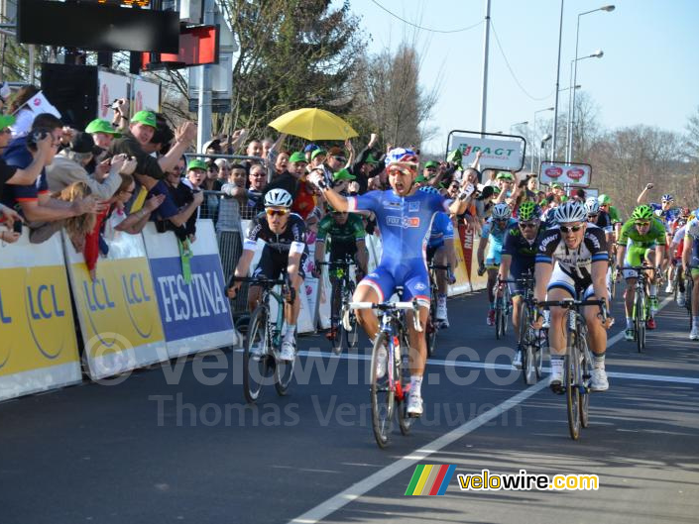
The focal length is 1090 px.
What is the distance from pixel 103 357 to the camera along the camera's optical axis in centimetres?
1078

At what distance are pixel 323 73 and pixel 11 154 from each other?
2864cm

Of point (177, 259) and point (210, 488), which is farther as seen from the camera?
point (177, 259)

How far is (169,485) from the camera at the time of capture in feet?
21.9

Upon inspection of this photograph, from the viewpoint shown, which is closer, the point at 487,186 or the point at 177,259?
the point at 177,259

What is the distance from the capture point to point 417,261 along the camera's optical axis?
29.2ft

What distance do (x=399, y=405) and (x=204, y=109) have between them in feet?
34.8

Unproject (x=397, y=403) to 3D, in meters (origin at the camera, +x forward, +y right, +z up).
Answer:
(8.58, 0.37, -1.11)

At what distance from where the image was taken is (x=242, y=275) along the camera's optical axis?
33.3ft

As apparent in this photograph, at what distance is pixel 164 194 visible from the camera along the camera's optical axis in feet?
40.1

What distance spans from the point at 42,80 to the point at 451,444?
28.2 feet

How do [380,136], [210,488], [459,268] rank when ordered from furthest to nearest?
[380,136], [459,268], [210,488]

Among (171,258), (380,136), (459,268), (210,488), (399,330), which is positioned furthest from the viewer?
(380,136)

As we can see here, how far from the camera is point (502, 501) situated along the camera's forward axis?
262 inches

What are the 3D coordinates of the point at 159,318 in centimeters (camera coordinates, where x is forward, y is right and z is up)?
(1210, -211, -63)

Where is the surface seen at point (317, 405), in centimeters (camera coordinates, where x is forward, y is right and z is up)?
(984, -29, -130)

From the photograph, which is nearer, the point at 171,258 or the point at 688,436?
the point at 688,436

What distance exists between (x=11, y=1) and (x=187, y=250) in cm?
1139

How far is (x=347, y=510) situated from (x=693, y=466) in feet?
10.0

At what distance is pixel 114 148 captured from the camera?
11.3 metres

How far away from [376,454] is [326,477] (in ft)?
2.92

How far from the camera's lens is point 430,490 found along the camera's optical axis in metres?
6.82

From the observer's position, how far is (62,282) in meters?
10.4
